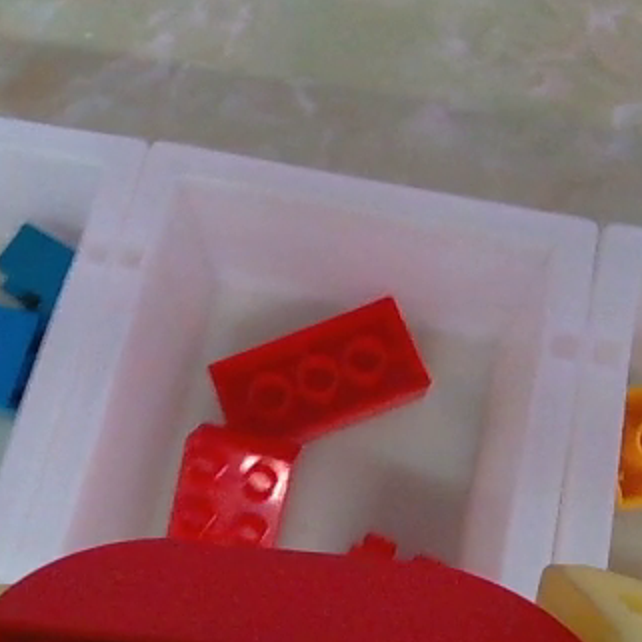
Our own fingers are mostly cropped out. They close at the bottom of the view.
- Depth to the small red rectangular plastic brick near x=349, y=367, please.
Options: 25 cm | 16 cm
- 25 cm
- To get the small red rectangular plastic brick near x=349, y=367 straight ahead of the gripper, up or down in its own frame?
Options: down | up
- down
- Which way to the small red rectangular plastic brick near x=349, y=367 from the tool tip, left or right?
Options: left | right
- right
